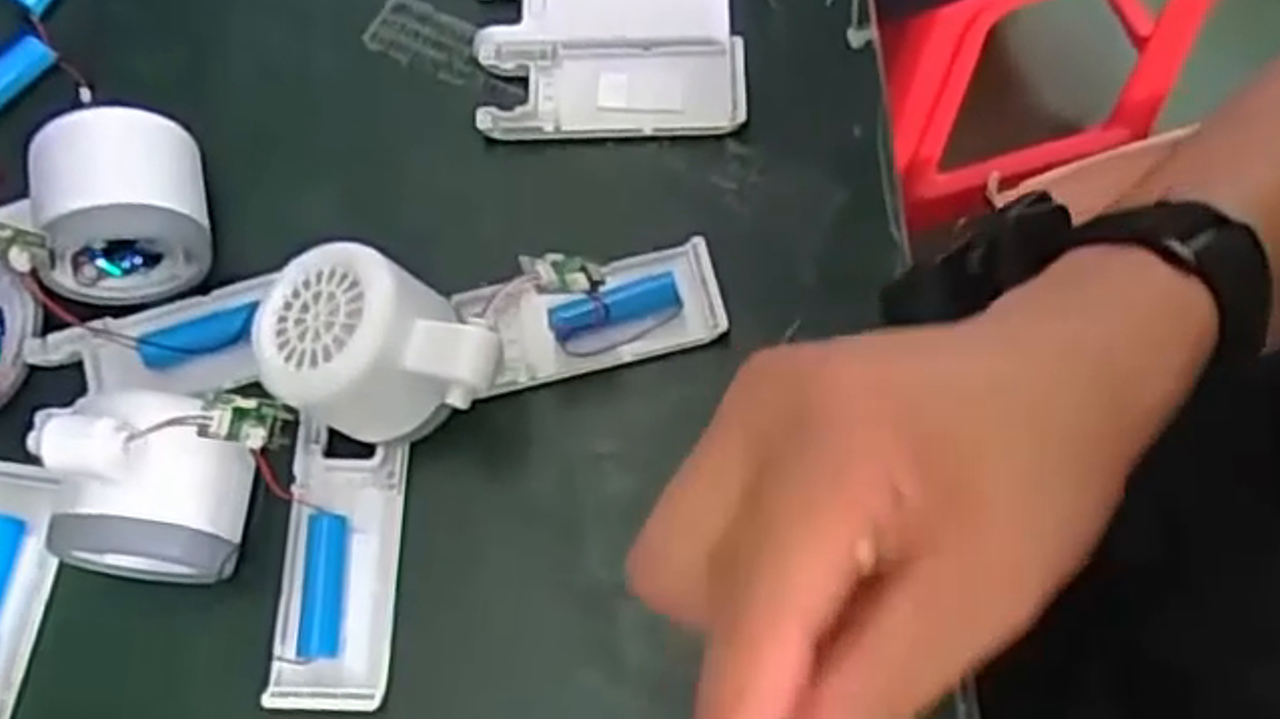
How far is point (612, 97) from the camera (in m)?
0.47
